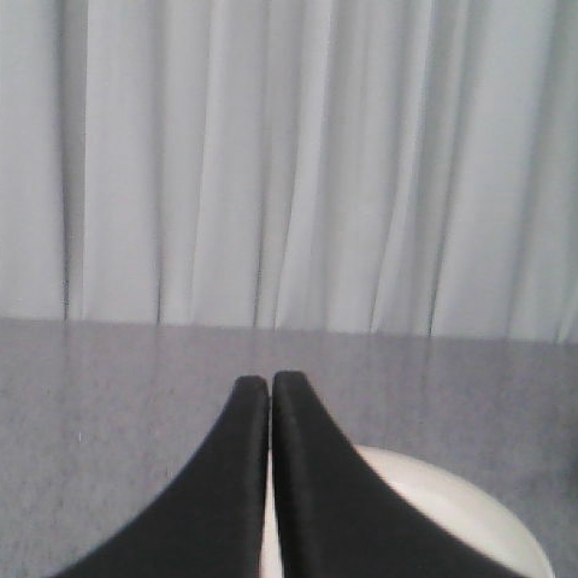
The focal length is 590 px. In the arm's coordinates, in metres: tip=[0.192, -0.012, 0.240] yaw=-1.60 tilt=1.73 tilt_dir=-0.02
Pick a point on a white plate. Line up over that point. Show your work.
White plate: at (454, 502)
Where the gripper would land: below the picture
Offset right in the picture ≈ 0.133 m
Offset up in the picture ≈ 0.230 m
Picture right, in the arm's axes = (cos(yaw), sin(yaw)) = (cos(-1.60), sin(-1.60)) = (-0.029, -1.000)
Picture up, in the arm's axes = (-sin(yaw), cos(yaw)) = (1.000, -0.029)
Move = offset right × picture right + offset up × picture up = 0.133 × (-0.029, -1.000) + 0.230 × (1.000, -0.029) = (0.226, -0.140) m
Goal = tip + move = (0.192, -0.012) + (0.226, -0.140) = (0.418, -0.152) m
Length of the move = √(0.226² + (-0.140)²) = 0.266 m
Lined up before moving (within 0.02 m)? 0.266 ≥ 0.02, so no
